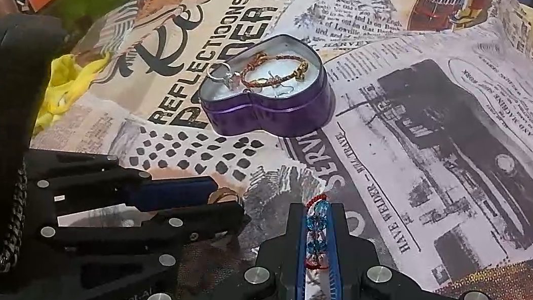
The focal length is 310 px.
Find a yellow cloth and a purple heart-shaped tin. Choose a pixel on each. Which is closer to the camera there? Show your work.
Yellow cloth: at (68, 84), depth ≈ 54.0 cm
Purple heart-shaped tin: at (293, 107), depth ≈ 20.9 cm
Comparison: 20.9 < 54.0
Closer: purple heart-shaped tin
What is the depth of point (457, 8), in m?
0.351
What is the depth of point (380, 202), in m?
0.164
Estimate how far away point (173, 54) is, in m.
0.337
